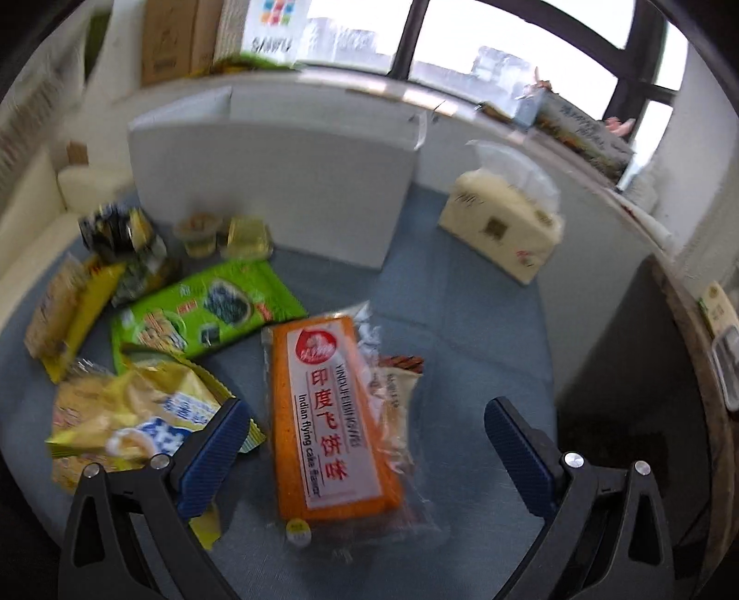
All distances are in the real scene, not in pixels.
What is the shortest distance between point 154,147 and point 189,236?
4.11 inches

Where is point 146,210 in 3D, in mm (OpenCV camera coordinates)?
(-248, -123, 235)

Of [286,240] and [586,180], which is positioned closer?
[286,240]

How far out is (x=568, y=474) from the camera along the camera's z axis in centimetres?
5.6

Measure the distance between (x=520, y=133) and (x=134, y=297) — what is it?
75.3cm

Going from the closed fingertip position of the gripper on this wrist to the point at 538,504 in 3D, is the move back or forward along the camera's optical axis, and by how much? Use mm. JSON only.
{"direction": "back", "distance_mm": 71}

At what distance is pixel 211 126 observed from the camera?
0.16 meters

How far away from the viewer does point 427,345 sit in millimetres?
216

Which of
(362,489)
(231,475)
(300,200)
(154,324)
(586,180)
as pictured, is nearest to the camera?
(362,489)

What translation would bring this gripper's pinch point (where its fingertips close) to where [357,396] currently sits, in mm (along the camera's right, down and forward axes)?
(-5, 4, 17)

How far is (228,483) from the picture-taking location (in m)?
0.13

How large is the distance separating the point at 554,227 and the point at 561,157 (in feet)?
1.39

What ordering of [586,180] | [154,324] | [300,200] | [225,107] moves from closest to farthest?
[154,324]
[300,200]
[225,107]
[586,180]

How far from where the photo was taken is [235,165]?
0.19 metres

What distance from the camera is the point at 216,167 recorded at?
0.19 m

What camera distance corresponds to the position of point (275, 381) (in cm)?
15.8

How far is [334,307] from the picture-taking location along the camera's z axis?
22.2cm

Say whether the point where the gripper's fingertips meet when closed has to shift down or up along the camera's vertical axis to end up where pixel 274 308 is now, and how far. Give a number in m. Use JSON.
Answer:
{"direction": "up", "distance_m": 0.044}

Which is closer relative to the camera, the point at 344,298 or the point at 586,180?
the point at 344,298

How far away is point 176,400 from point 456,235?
1.060ft

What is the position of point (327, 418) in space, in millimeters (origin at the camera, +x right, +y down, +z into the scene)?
(-19, 51, 138)

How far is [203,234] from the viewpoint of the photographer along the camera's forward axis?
0.21m

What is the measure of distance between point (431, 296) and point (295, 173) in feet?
0.51

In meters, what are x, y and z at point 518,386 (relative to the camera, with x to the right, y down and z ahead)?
(0.130, 0.056, 0.209)

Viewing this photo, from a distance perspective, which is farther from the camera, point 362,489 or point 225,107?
point 225,107

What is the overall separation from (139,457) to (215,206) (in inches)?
8.85

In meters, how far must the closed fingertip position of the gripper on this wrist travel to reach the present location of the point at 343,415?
0.02
